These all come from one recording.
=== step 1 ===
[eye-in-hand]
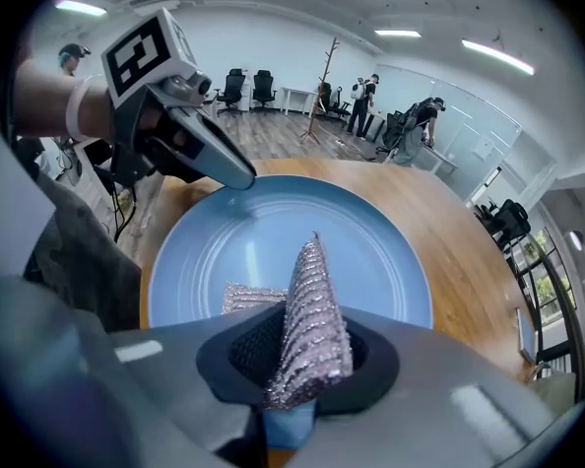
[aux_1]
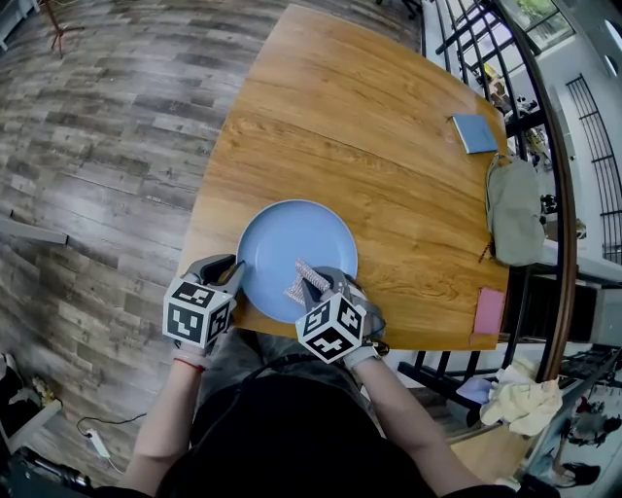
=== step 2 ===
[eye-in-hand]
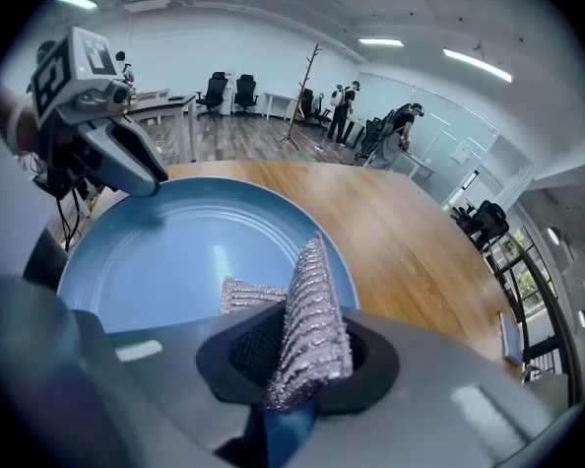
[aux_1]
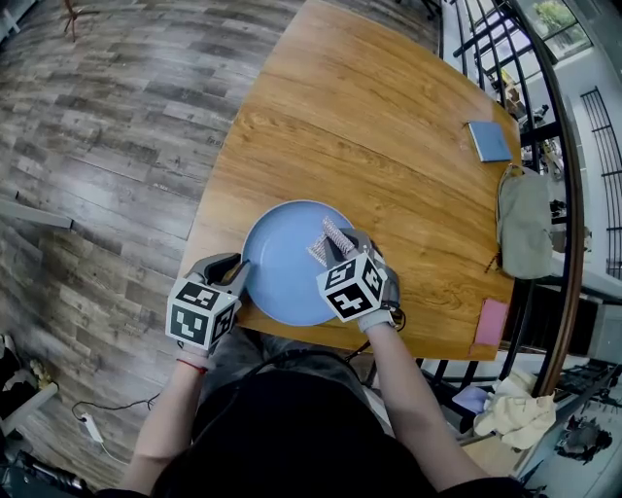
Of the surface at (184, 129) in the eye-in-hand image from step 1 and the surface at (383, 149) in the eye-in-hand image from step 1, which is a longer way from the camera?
the surface at (383, 149) in the eye-in-hand image from step 1
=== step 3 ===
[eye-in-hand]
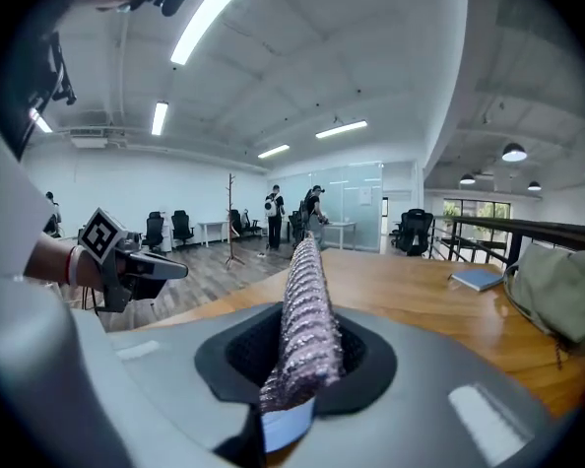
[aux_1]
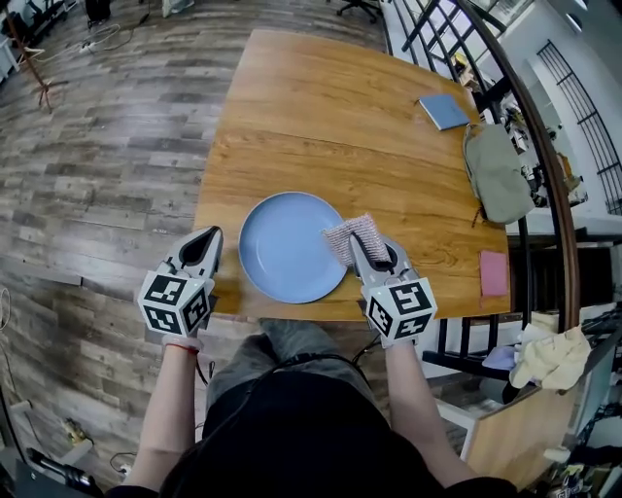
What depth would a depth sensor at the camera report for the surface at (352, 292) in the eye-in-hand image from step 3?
40.4 cm
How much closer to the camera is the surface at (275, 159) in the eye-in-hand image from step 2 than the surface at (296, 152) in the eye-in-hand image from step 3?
273.3 cm
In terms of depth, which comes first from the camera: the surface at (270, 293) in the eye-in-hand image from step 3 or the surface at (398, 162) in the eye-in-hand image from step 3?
the surface at (270, 293) in the eye-in-hand image from step 3
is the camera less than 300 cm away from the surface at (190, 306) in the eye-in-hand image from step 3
yes
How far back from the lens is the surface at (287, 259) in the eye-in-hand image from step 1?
15.2 cm
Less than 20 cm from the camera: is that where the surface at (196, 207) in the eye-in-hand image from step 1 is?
yes
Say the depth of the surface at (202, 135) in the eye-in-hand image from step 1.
10.1 cm
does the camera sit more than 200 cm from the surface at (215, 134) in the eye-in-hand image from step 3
yes
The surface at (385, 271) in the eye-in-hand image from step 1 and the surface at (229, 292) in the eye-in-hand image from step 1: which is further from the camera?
the surface at (385, 271) in the eye-in-hand image from step 1
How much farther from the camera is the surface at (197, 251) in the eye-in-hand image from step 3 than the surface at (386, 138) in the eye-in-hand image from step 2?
175.4 cm
